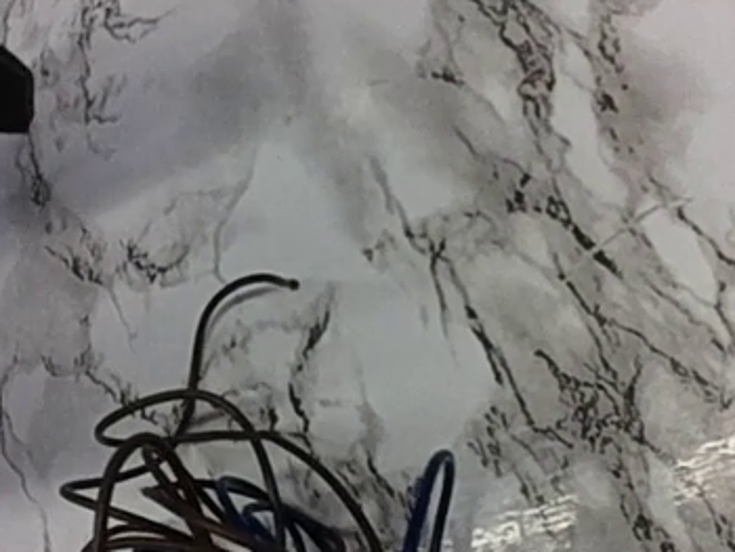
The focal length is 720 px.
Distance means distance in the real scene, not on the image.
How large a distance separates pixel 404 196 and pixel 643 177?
5.0cm

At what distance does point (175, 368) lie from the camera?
0.162 m

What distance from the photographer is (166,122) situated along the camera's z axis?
183mm

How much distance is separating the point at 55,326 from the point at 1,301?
2.5 cm

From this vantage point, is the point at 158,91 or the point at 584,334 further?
the point at 158,91

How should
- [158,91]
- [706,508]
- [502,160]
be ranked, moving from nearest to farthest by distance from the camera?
[706,508]
[502,160]
[158,91]

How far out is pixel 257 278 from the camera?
160 millimetres

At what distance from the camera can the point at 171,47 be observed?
0.627 ft

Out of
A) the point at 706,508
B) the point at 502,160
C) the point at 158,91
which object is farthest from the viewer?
the point at 158,91

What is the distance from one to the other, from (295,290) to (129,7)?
0.113m

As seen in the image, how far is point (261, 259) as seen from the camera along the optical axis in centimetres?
16.1

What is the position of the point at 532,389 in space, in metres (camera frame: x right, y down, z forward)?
(0.031, 0.021, 0.134)

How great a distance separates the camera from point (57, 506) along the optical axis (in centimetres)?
16.4

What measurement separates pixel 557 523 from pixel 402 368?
43mm

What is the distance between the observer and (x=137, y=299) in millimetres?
171

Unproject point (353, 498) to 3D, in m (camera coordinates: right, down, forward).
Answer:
(-0.003, 0.044, 0.139)

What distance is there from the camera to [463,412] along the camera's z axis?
5.39 inches

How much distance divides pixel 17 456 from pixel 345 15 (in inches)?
5.55

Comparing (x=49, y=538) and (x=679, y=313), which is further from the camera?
(x=49, y=538)

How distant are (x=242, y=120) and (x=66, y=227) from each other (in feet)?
0.190

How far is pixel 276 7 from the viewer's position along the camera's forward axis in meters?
0.182

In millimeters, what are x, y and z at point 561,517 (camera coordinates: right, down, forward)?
(36, 44, 125)

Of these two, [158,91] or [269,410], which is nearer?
[269,410]
